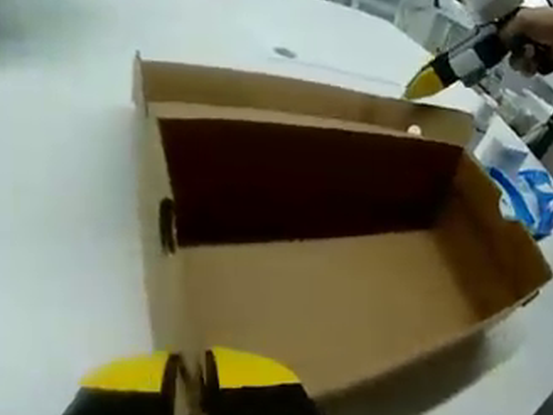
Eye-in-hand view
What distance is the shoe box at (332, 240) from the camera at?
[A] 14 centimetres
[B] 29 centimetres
B

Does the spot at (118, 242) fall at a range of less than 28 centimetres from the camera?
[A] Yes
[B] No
A

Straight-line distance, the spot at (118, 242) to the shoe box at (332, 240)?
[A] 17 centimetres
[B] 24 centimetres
A

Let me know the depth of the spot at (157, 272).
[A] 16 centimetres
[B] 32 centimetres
A

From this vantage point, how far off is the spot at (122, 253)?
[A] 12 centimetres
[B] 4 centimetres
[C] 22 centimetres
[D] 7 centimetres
C

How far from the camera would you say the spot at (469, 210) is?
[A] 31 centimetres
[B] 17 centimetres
A

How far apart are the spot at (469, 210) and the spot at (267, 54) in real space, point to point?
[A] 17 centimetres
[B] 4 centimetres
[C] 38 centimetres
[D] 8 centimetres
C

